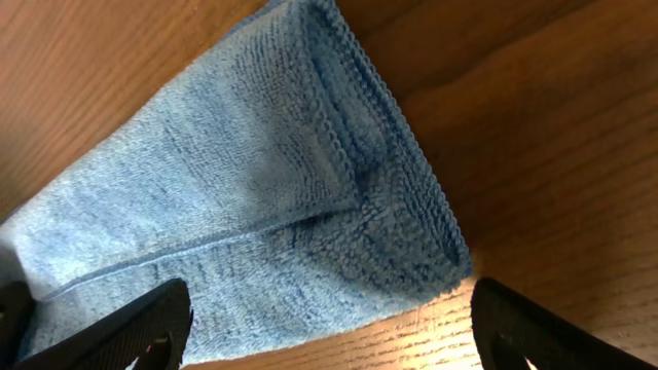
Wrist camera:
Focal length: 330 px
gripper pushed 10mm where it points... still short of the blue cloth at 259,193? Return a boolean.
true

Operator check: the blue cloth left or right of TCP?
left

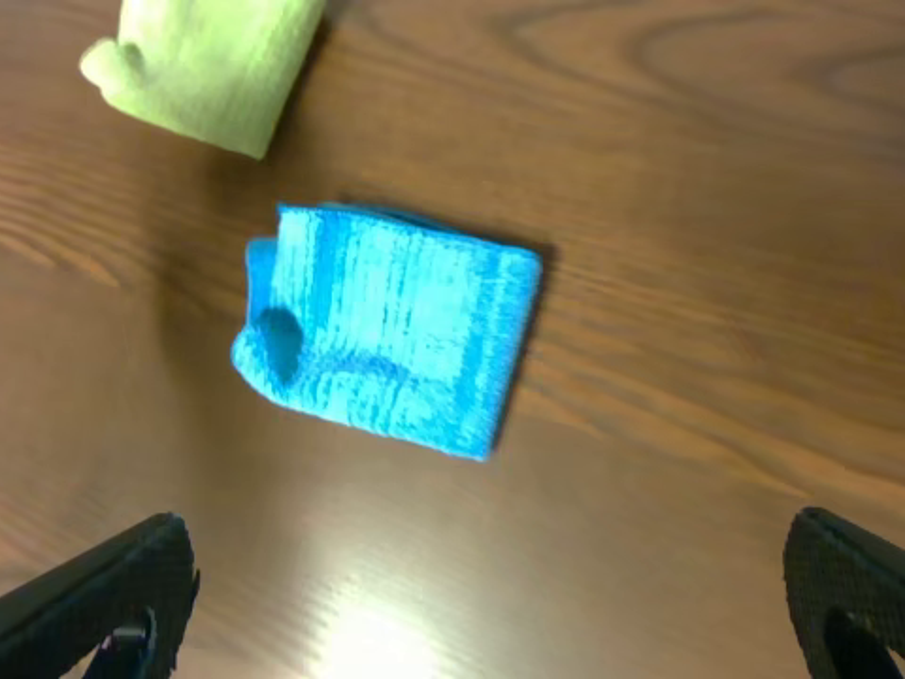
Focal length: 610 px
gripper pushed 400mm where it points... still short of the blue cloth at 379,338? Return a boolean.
false

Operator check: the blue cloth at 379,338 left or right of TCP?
left

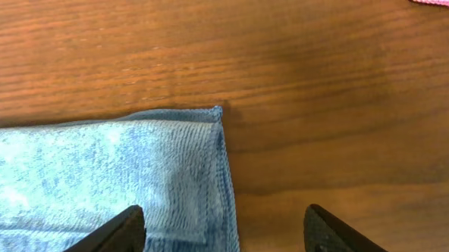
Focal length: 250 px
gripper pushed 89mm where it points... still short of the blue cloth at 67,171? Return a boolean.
false

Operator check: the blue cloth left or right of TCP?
left

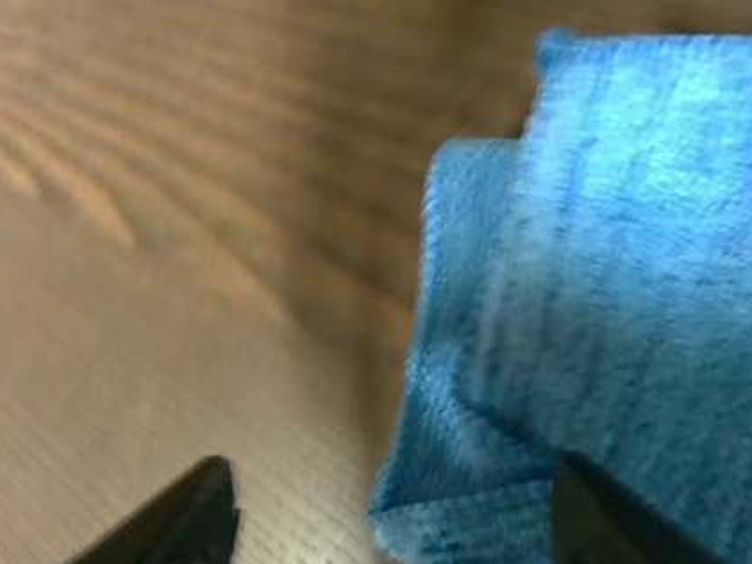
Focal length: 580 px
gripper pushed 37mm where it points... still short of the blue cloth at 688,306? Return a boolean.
false

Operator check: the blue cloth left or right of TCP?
right

